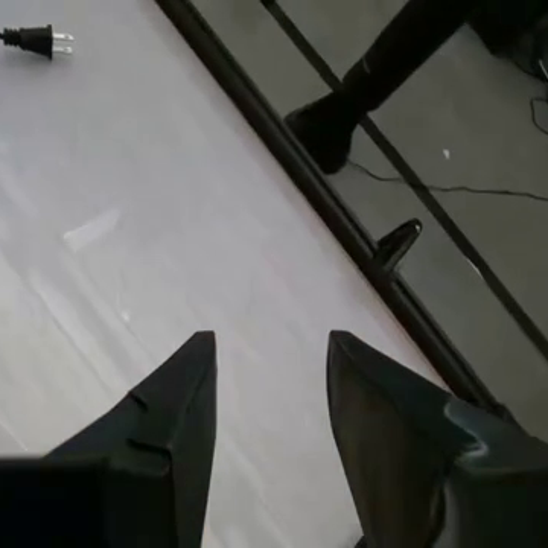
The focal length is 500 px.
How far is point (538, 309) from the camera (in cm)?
173.8
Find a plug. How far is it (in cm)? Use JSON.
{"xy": [37, 38], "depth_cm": 39.5}
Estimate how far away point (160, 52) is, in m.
0.46
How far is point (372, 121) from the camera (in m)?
1.77
